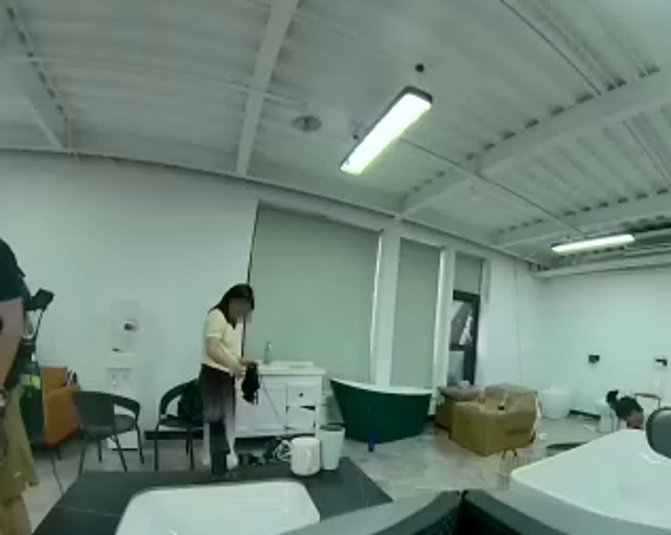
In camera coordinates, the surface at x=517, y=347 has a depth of 15 ft.
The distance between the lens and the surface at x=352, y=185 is 13 ft.
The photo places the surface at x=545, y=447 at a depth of 8 ft.
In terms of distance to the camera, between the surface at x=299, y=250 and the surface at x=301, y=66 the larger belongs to the surface at x=299, y=250.
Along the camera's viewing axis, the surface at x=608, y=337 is 12 ft out.
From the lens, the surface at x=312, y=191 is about 12 ft away.
